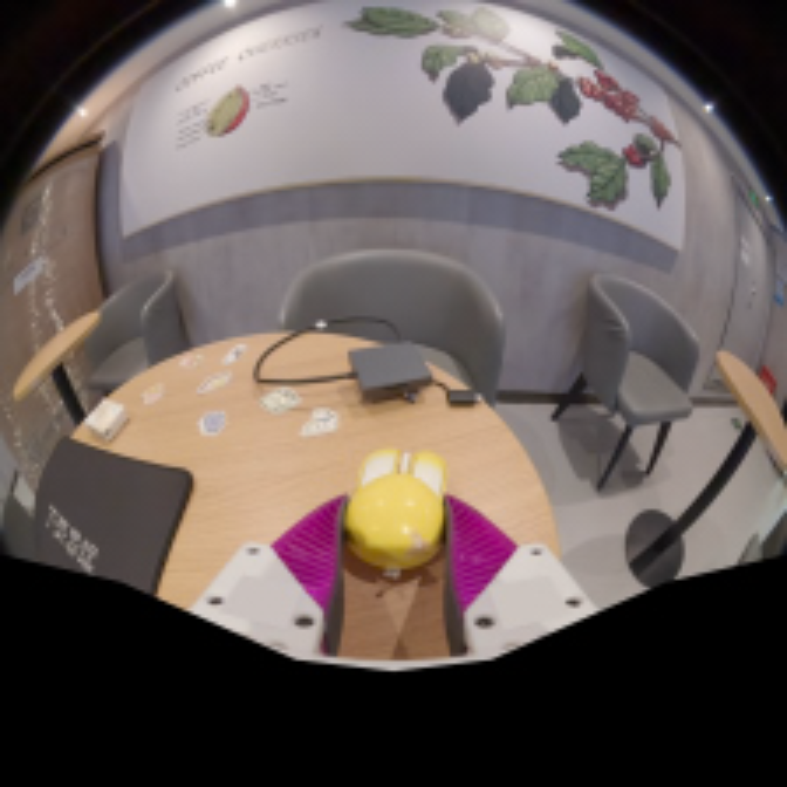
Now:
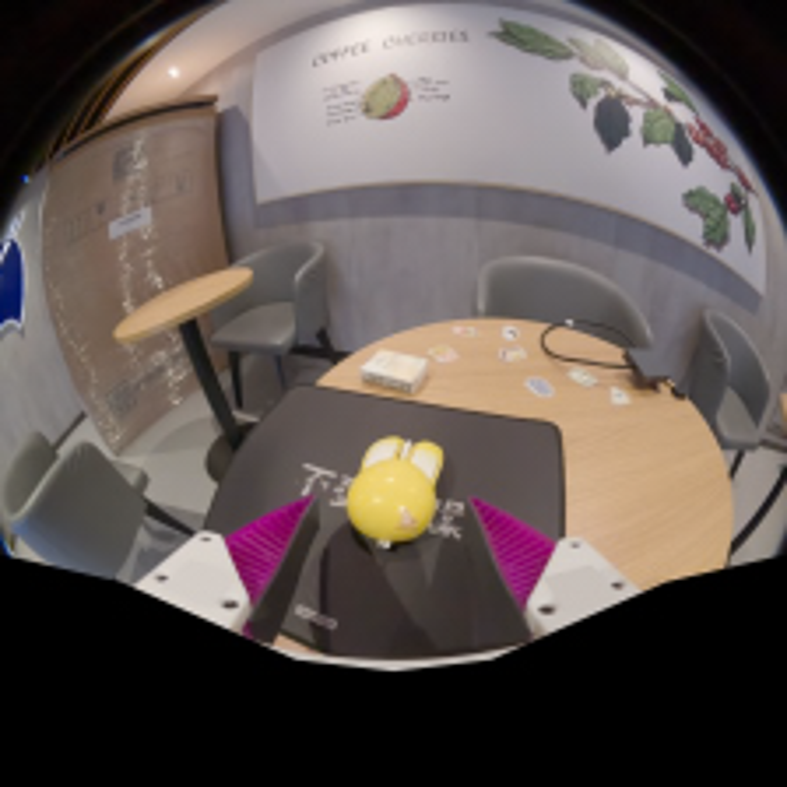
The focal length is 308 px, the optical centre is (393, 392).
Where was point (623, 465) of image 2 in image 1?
[261, 532]
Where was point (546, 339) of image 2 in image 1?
[271, 354]
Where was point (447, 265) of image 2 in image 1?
[287, 273]
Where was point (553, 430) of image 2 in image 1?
[186, 479]
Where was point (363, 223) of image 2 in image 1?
[207, 243]
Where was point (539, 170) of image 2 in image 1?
[375, 156]
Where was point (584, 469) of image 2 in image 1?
[202, 532]
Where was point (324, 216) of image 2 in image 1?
[175, 241]
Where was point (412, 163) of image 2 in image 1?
[247, 174]
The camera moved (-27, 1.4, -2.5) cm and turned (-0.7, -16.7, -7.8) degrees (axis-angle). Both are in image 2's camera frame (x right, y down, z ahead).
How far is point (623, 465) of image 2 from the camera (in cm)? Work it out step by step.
Same point in image 1: (261, 532)
Lens distortion: too large to triangulate
Depth ≈ 22.9 cm
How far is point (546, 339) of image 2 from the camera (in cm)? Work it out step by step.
Same point in image 1: (271, 354)
Lens distortion: too large to triangulate
Depth ≈ 43.4 cm
